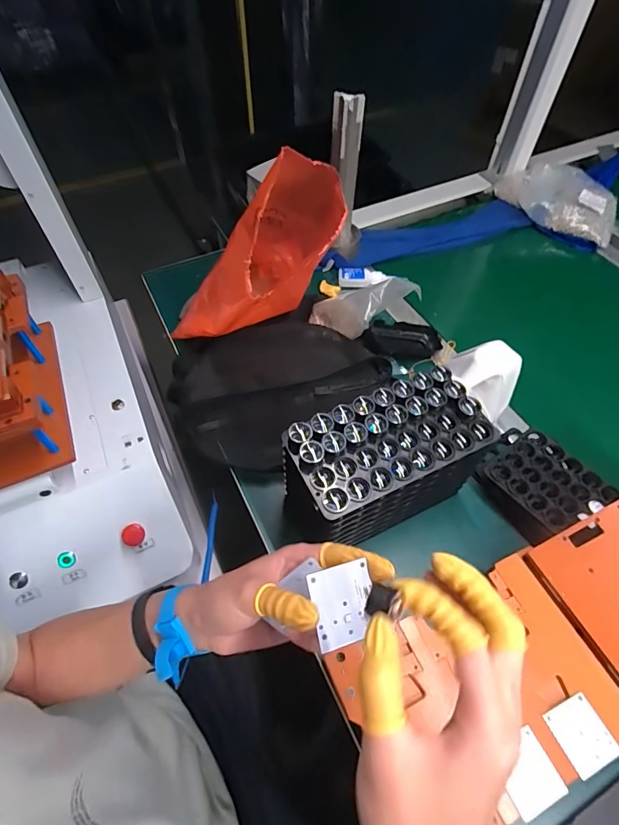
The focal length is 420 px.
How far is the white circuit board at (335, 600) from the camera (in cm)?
26.7
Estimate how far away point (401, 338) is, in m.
0.643
